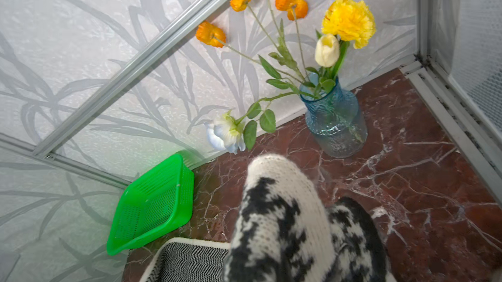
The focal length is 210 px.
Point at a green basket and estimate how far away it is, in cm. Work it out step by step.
Position in the image: (155, 203)
Edges: (109, 235), (193, 179)
Apparent span = sqrt((193 - 109)^2 + (235 - 179)^2) = 101 px
Actual span ≈ 37.8 cm
Distance from the camera = focal length * actual span / apparent span = 210 * 37.8 / 101 = 78.6 cm
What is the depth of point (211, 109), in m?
0.671
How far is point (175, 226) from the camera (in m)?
0.700
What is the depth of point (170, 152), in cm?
82.0
